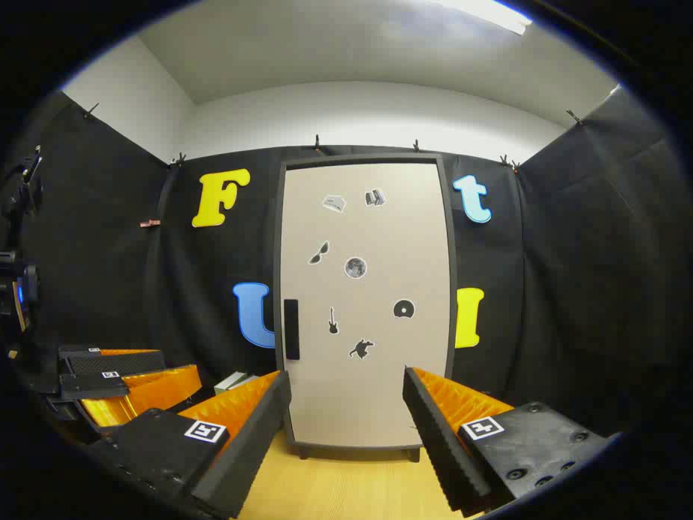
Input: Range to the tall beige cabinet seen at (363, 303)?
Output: 47.1cm
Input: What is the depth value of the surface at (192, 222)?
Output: 96.1cm
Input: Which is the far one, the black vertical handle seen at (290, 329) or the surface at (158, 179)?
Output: the surface at (158, 179)
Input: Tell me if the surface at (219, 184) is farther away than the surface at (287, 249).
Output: yes
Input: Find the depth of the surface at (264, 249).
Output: 94.9cm
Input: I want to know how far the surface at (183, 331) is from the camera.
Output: 87.9cm
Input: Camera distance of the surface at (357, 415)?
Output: 42.7cm
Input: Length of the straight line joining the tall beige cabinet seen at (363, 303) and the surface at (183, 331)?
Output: 93.2cm
